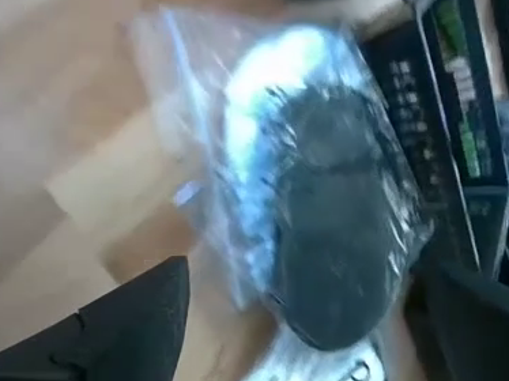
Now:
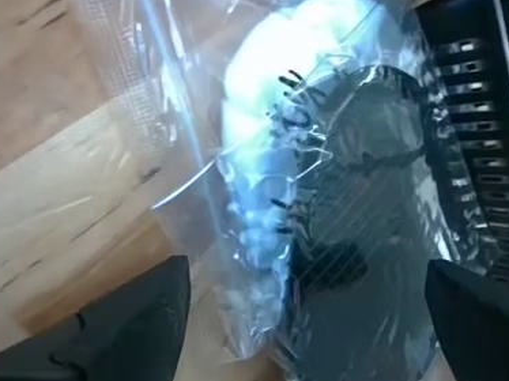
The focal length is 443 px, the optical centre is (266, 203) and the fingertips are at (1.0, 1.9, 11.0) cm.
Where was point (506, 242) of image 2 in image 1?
[439, 223]
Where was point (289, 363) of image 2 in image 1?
[278, 311]
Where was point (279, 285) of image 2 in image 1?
[268, 256]
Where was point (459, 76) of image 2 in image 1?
[400, 92]
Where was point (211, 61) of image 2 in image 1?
[218, 77]
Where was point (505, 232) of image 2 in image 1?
[438, 215]
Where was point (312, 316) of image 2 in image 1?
[295, 276]
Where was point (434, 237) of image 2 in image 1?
[386, 218]
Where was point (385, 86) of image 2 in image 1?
[347, 98]
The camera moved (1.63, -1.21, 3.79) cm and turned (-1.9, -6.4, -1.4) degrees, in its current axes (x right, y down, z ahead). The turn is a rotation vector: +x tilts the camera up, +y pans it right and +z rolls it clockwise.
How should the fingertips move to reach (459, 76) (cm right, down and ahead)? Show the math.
Same point in image 1: (400, 92)
Lens distortion: small
Without the rotation = (400, 92) rotated by (1.9, 6.4, 1.4) degrees = (461, 75)
Disparity in x = 461 - 459 = 2 px, too small to triangulate
Depth by eye: about 14.3 cm
Right of the camera = (x - centre x) * depth / focal length = (459 - 266) * 14.3 / 443 = 6.2 cm
Down from the camera = (y - centre y) * depth / focal length = (76 - 203) * 14.3 / 443 = -4.1 cm
From the fingertips = (right, down, depth) - fingertips = (6.2, -4.1, 14.3) - (1.0, 1.9, 11.0) = (5.2, -6.0, 3.3) cm
Between the fingers? no
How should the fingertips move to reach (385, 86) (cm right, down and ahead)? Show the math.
Same point in image 1: (347, 98)
Lens distortion: small
Without the rotation = (347, 98) rotated by (1.9, 6.4, 1.4) degrees = (403, 82)
Disparity in x = 403 - 385 = 18 px
Pixels from centre = 403 - 266 = 137 px
Depth = (focal length * move right - pixels from centre * move ahead) / disparity = (443 * 1.63 - 137 * 3.79) / 18 = (722.09 - 519.23) / 18 = 202.86 / 18 = 11.3 cm
Right of the camera = (x - centre x) * depth / focal length = (385 - 266) * 11.3 / 443 = 3.0 cm
Down from the camera = (y - centre y) * depth / focal length = (86 - 203) * 11.3 / 443 = -3.0 cm
From the fingertips = (right, down, depth) - fingertips = (3.0, -3.0, 11.3) - (1.0, 1.9, 11.0) = (2.0, -4.9, 0.3) cm
Between the fingers? no
